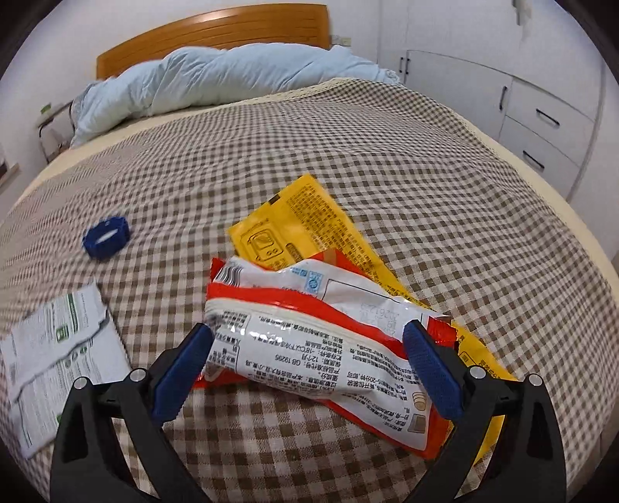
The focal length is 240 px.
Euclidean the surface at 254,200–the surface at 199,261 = 0.076 meters
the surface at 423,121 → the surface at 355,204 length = 0.403 meters
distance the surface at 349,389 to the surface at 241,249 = 0.112 meters
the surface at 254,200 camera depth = 0.202 meters
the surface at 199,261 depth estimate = 0.157 meters
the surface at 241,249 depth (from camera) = 0.158 meters
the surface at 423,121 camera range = 0.423 meters
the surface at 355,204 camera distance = 0.198 meters
